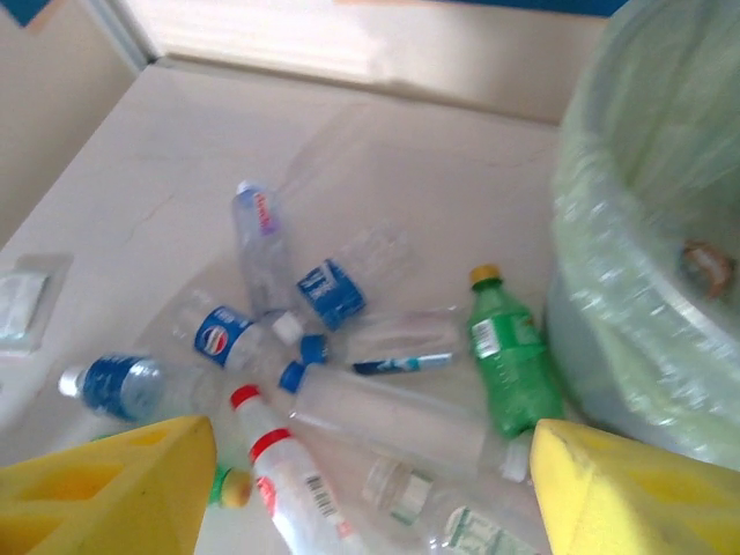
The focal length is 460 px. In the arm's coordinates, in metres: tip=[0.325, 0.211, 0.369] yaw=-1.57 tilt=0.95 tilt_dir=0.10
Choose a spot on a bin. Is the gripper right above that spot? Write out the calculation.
Bin: pixel (624, 266)
Where the gripper would land: (427, 493)
Gap right in the image ≈ 0.090 m
Gap up in the image ≈ 0.073 m
Image right, in the arm's axes = (cos(yaw), sin(yaw)) = (cos(-1.57), sin(-1.57)) = (0.001, -1.000)
Image up, in the arm's axes = (-sin(yaw), cos(yaw)) = (1.000, 0.001)
Move = gap right × image right + gap up × image up = 0.090 × (0.001, -1.000) + 0.073 × (1.000, 0.001) = (0.073, -0.090) m
Goal = tip + move = (0.325, 0.211) + (0.073, -0.090) = (0.398, 0.121) m
Distance to move = √(0.073² + (-0.090)²) = 0.116 m
Lined up (within 0.02 m)? 0.116 ≥ 0.02, so no
